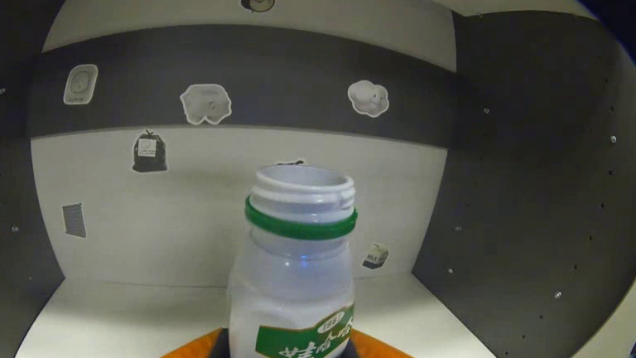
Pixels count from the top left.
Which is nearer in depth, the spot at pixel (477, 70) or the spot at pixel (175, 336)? The spot at pixel (175, 336)
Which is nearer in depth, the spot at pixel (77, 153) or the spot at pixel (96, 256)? The spot at pixel (77, 153)
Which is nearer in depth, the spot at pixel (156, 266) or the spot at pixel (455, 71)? The spot at pixel (156, 266)
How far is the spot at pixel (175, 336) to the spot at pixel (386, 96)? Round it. 35 centimetres
